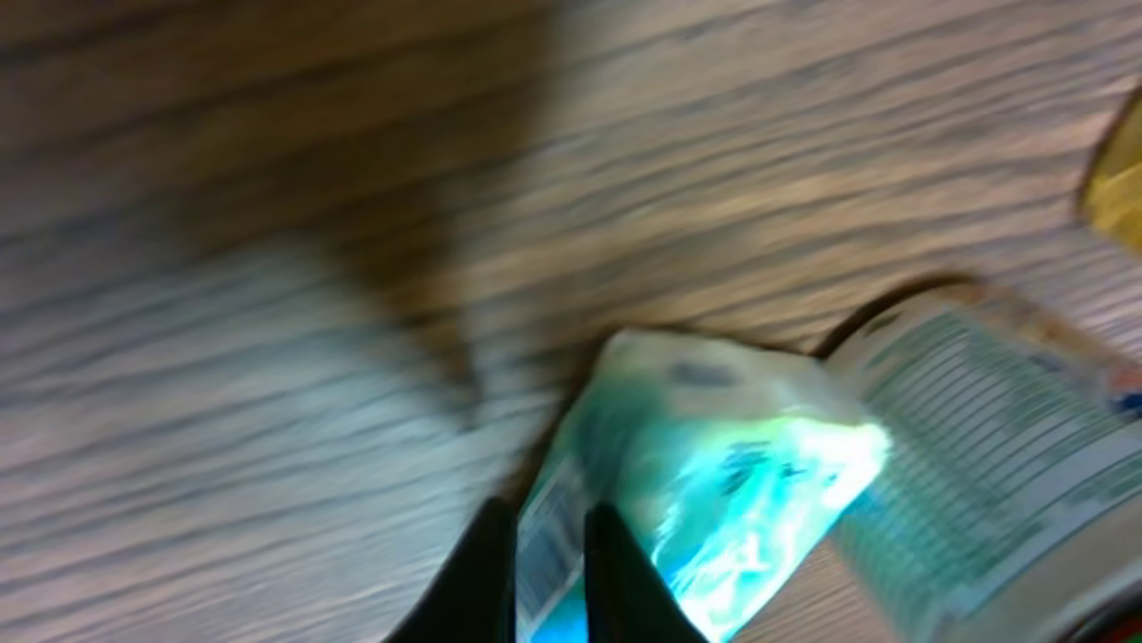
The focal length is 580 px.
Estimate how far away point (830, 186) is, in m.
0.100
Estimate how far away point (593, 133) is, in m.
0.081
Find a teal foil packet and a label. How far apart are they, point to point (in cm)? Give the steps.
Teal foil packet: pixel (716, 436), depth ~ 9.1 cm
Label: pixel (1017, 447), depth ~ 9.3 cm
Difference across the image ~ 5.0 cm
Depth difference = 9.3 - 9.1 = 0.2 cm
Distance = sqrt(difference across the image**2 + depth difference**2) = sqrt(5.0**2 + 0.2**2) = 5.0 cm
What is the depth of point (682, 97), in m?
0.082
